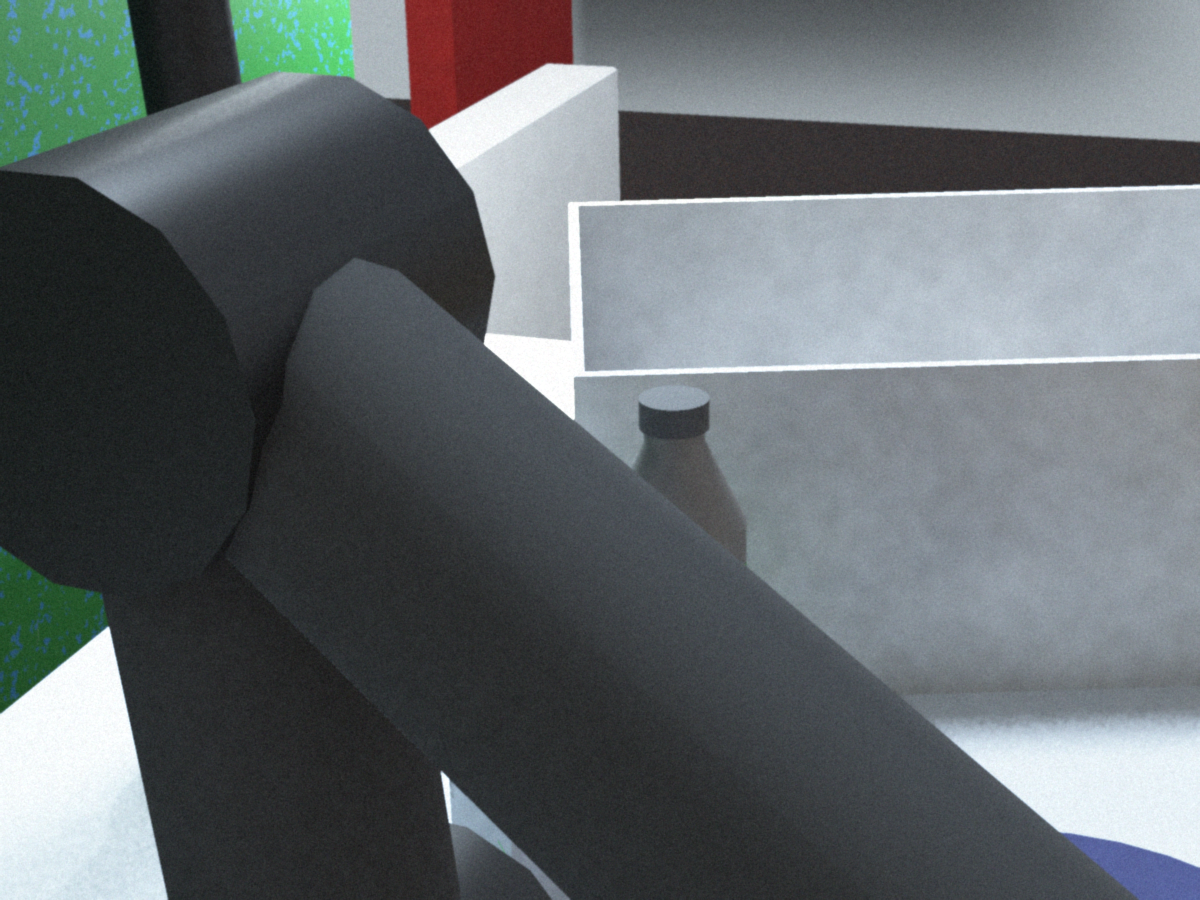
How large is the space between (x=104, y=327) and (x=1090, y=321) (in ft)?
2.918

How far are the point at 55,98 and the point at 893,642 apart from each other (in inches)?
21.77

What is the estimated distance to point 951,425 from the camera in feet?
3.058

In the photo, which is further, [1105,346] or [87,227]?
[1105,346]

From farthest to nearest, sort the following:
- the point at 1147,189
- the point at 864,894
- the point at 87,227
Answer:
the point at 1147,189 → the point at 87,227 → the point at 864,894

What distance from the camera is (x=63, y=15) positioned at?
1127mm

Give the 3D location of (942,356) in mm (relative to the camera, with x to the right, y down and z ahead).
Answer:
(209, -57, 1233)

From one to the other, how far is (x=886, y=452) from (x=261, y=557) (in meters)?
0.537

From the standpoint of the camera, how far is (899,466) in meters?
0.939

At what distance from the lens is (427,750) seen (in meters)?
0.426

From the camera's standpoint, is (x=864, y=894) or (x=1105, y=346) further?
(x=1105, y=346)

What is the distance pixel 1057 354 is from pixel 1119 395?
31.0 centimetres

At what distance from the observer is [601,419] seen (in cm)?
92.7

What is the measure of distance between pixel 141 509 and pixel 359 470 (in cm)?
5.8

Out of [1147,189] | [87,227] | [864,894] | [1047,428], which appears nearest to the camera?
[864,894]

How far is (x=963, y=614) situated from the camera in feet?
3.179

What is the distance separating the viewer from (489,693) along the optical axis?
1.330 ft

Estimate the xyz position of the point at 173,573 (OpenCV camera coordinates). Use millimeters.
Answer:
(-96, 28, 453)

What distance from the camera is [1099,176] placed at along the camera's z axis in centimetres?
496.5

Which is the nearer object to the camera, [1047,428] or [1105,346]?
[1047,428]

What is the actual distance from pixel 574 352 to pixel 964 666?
0.798 ft

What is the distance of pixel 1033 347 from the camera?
4.042 feet

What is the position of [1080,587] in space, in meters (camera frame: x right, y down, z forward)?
(0.229, 0.066, 0.965)
